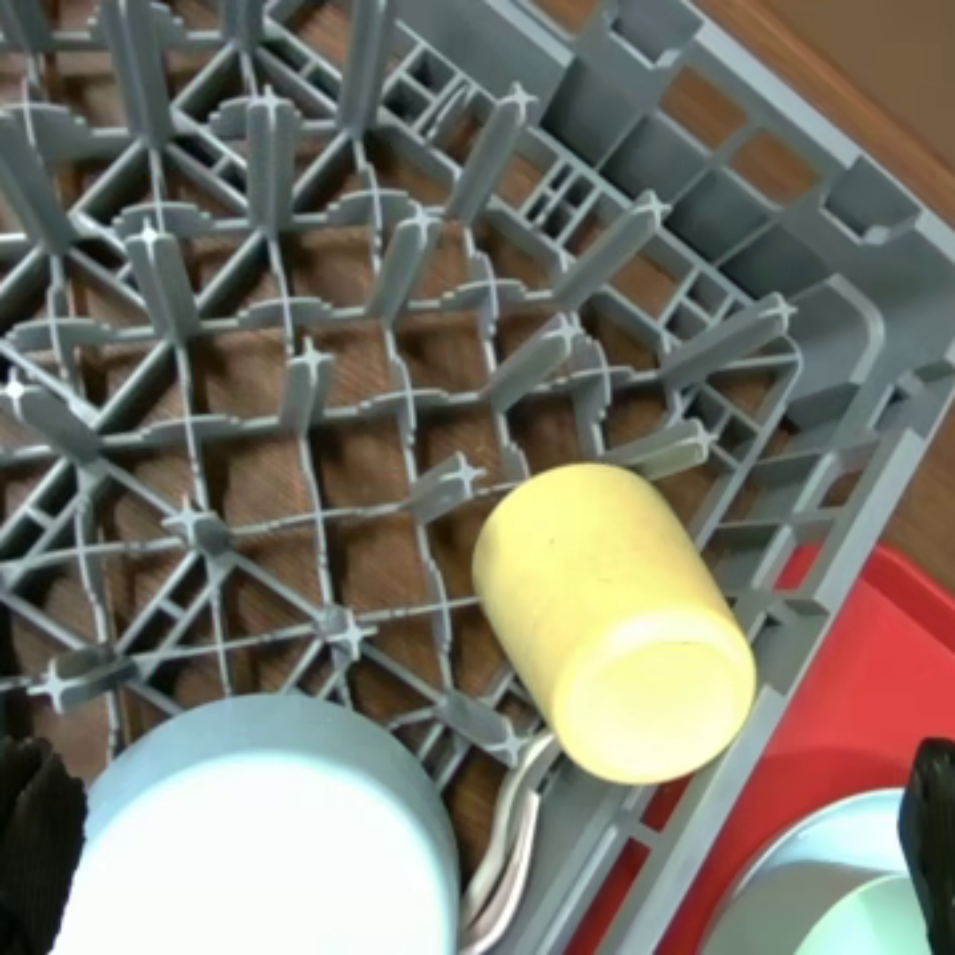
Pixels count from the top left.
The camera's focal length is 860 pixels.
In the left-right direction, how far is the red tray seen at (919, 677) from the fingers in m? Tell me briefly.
About 0.185 metres to the right, I think.

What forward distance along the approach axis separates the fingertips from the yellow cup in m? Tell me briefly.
Still 0.119 metres.

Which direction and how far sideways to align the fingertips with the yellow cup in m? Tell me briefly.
It's 0.030 metres to the right.

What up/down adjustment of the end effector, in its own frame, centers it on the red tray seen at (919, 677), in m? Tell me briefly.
Shift 0.169 metres down.

